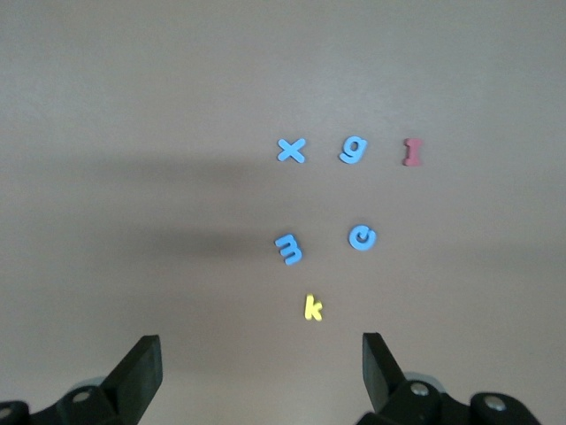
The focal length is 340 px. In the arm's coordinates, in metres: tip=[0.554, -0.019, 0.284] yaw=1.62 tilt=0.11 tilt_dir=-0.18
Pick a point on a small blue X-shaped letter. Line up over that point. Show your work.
Small blue X-shaped letter: at (289, 150)
Spot straight below the gripper: (279, 212)
Error right in the image: about 0.013 m
Error up in the image: about 0.078 m
Image right, in the arm's axes = (cos(yaw), sin(yaw)) = (cos(1.62), sin(1.62)) = (-0.049, 0.999)
Image up, in the arm's axes = (-sin(yaw), cos(yaw)) = (-0.999, -0.049)
Move = error right * image right + error up * image up = 0.013 * (-0.049, 0.999) + 0.078 * (-0.999, -0.049) = (-0.079, 0.009) m
Target = tip + move = (0.554, -0.019) + (-0.079, 0.009) = (0.475, -0.010) m
Length of the move = sqrt((-0.079)^2 + 0.009^2) = 0.080 m
Lined up to begin with (within 0.02 m)? 0.080 >= 0.02, so no
